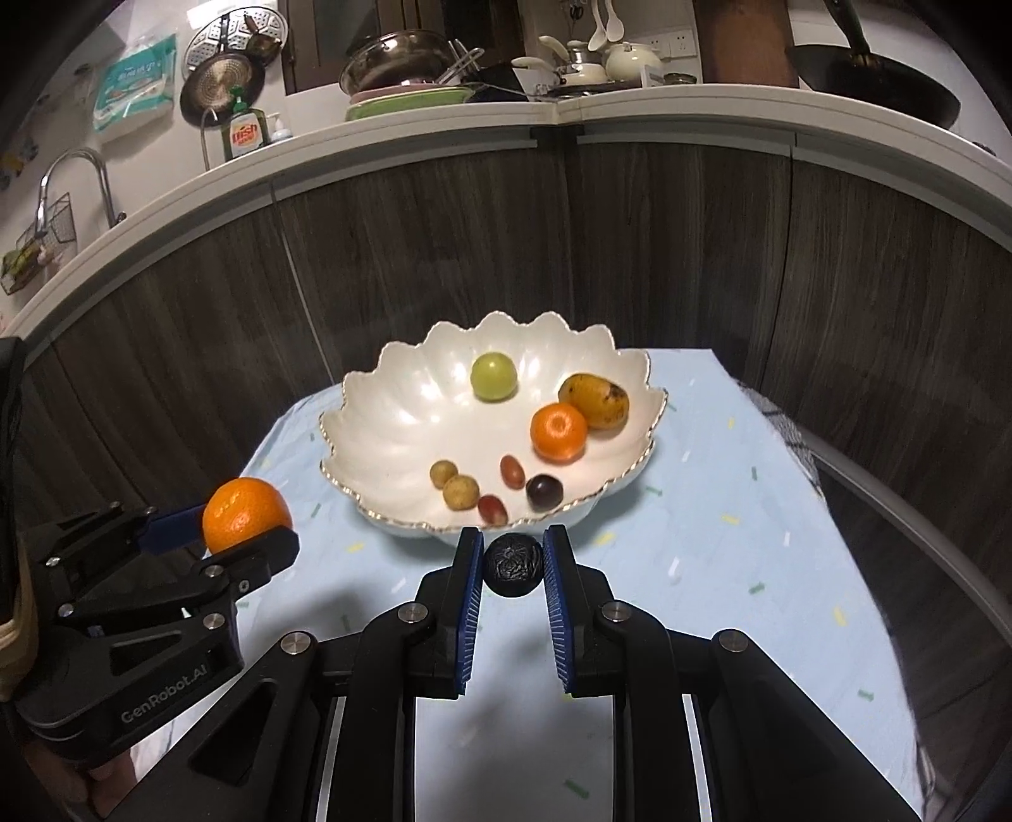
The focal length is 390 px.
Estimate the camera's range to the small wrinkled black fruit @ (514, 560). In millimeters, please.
108mm

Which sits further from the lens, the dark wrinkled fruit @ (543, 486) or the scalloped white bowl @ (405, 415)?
The scalloped white bowl

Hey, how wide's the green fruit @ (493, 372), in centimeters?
4.5cm

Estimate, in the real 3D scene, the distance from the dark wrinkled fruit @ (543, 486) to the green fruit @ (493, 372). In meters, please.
0.146m

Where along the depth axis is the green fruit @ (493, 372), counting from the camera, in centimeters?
37.4cm

